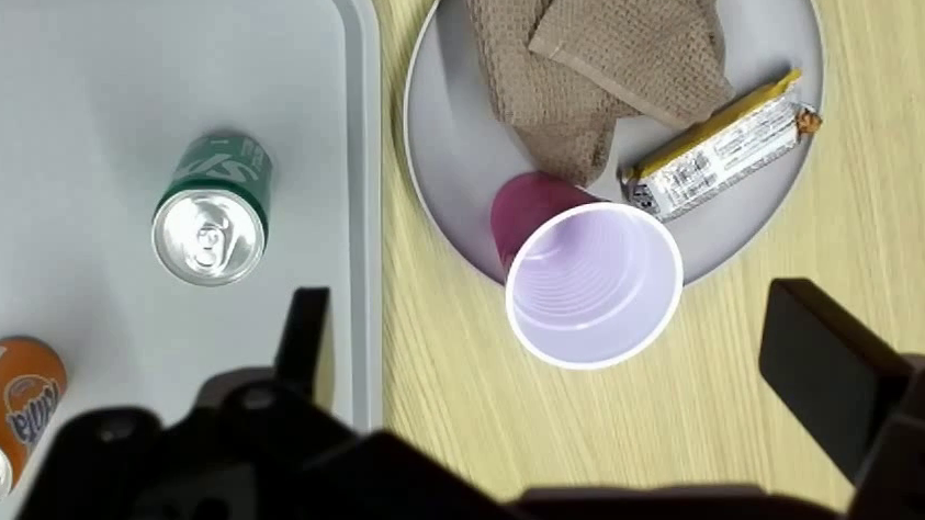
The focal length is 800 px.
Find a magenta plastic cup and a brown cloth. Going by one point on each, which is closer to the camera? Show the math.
Magenta plastic cup: at (593, 268), depth ≈ 48.2 cm
Brown cloth: at (593, 15), depth ≈ 41.4 cm
Compare the depths: 41.4 < 48.2
Answer: brown cloth
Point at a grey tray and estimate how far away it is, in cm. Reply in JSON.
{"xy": [32, 59], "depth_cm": 45.5}
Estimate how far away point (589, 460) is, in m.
0.592
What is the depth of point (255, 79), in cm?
47.2
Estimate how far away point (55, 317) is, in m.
0.506
